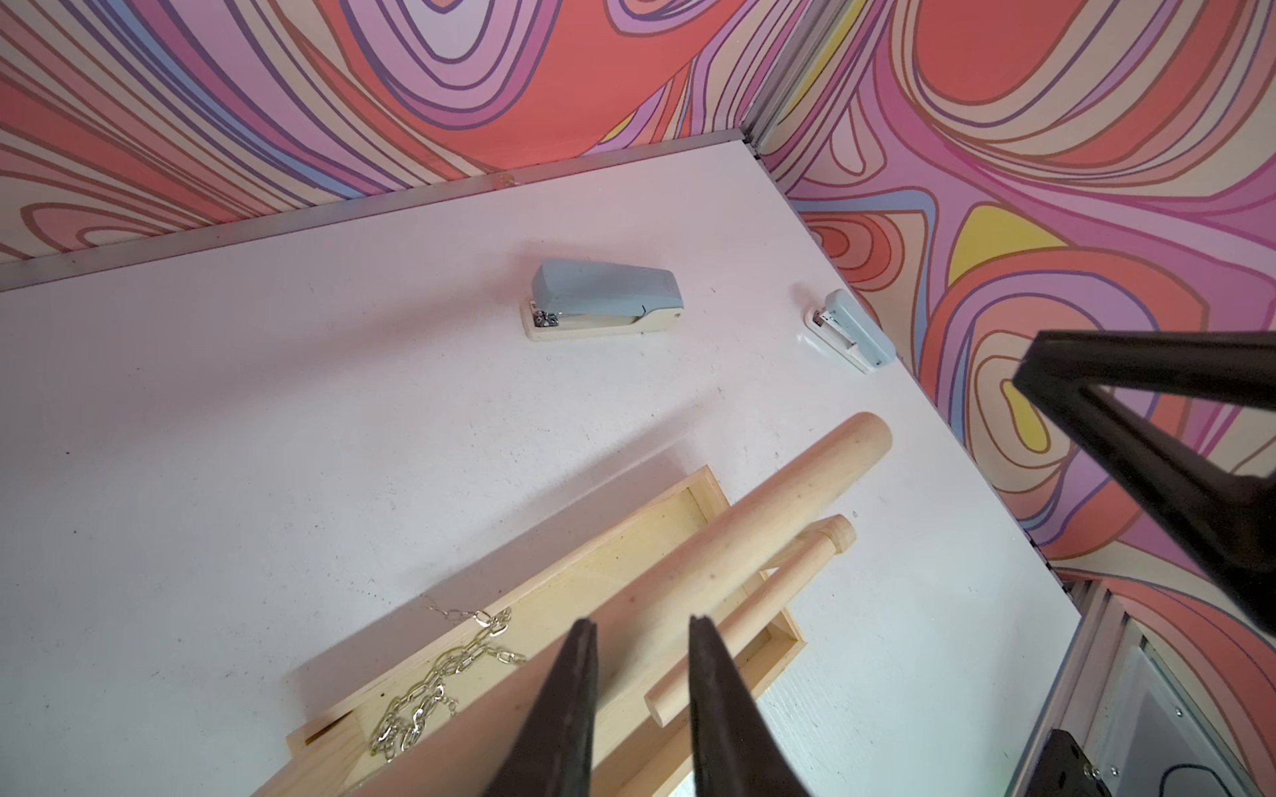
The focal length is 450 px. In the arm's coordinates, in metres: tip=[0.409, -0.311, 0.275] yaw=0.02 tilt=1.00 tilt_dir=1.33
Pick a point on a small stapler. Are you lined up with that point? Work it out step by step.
Small stapler: at (591, 300)
Spot straight below the gripper: (620, 643)
Offset right in the image: about 0.033 m, after correcting for the viewing angle (in raw pixels, the point is left of the landing spot)
Offset up in the image: about 0.239 m
Image right, in the arm's axes = (cos(yaw), sin(yaw)) = (cos(0.02), sin(0.02)) = (1.000, 0.020)
Image up, in the arm's axes = (-sin(yaw), cos(yaw)) = (-0.020, 1.000)
Move = offset right * image right + offset up * image up = 0.033 * (1.000, 0.020) + 0.239 * (-0.020, 1.000) = (0.028, 0.240) m
New position = tip + move = (0.409, -0.311) + (0.028, 0.240) = (0.437, -0.071) m
Length of the move = sqrt(0.028^2 + 0.240^2) = 0.242 m
Lined up (within 0.02 m)? 0.242 >= 0.02, so no
